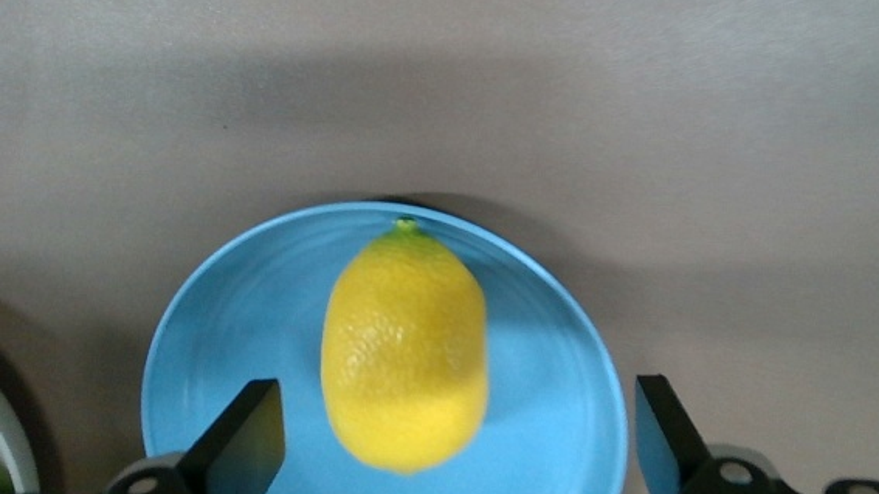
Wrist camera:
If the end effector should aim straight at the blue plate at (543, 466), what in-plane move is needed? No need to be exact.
1 in right / 3 in down
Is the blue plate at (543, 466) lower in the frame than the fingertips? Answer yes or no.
Yes
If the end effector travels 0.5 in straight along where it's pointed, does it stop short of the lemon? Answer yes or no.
Yes
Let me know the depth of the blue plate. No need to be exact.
About 10 in
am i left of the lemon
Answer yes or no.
No
